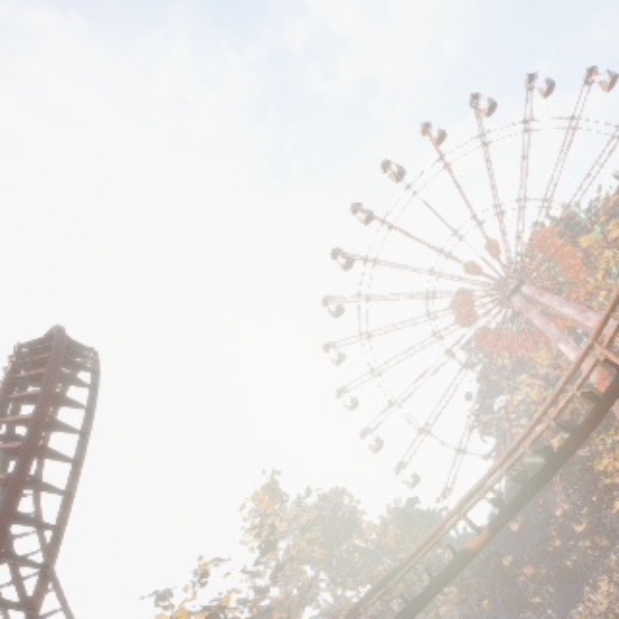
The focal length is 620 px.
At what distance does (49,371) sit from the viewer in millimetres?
15619

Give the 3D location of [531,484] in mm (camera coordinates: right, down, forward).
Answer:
(5620, 4553, 15244)

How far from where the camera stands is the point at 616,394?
47.8 feet

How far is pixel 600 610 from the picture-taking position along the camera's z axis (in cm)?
6985

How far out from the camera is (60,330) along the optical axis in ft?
59.0

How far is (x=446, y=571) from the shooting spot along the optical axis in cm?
1518

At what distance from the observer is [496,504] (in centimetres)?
1508

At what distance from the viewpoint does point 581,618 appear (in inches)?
2919

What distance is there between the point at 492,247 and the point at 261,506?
3710 centimetres

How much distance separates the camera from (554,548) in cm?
7018

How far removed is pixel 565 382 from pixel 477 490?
11.0 ft

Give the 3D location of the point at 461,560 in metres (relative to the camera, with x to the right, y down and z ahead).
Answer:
(3.95, 6.57, 15.23)

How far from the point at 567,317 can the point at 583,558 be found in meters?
34.4

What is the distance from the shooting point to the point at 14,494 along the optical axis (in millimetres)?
12609

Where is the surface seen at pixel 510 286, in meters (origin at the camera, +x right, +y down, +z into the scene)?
(19.17, -1.60, 60.53)

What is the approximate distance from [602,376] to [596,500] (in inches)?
782
